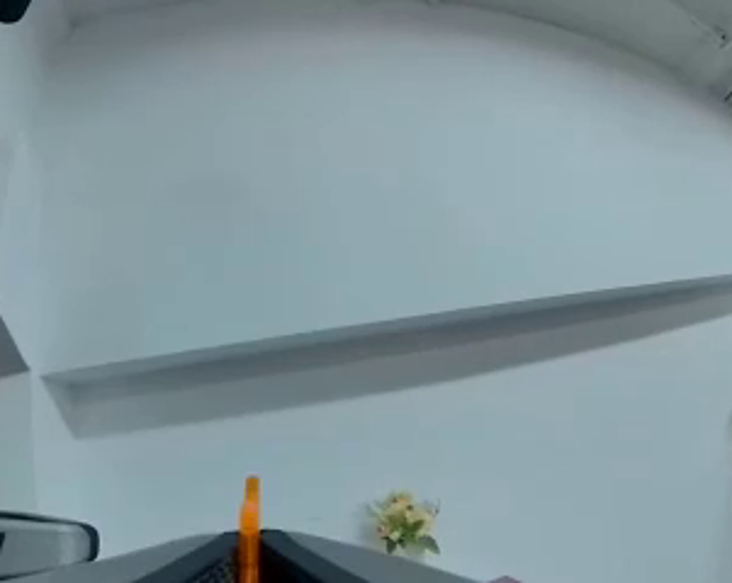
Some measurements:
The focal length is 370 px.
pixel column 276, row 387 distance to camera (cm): 92
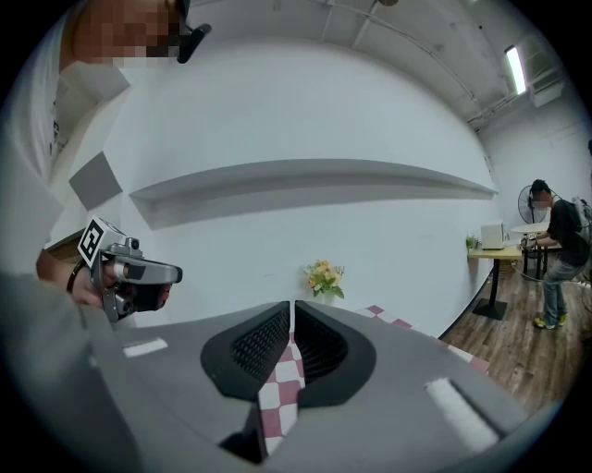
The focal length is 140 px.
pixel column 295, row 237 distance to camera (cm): 64
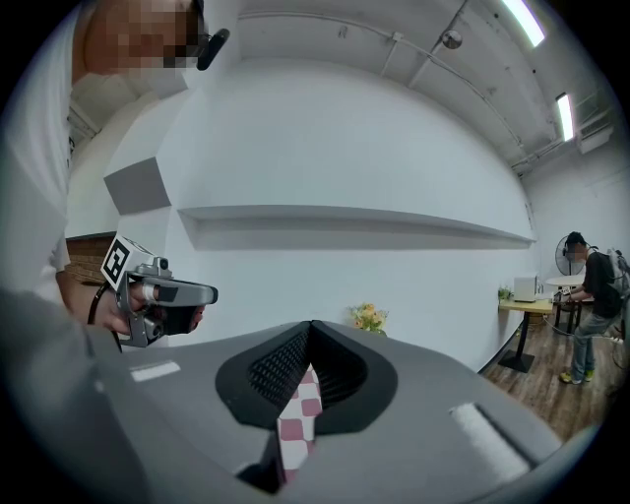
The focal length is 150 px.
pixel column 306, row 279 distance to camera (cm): 68
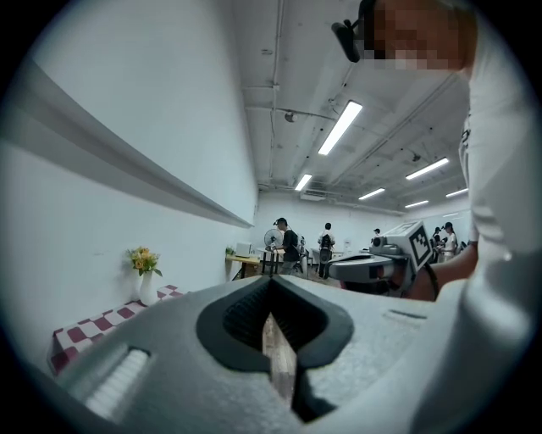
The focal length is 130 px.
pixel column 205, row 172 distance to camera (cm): 93
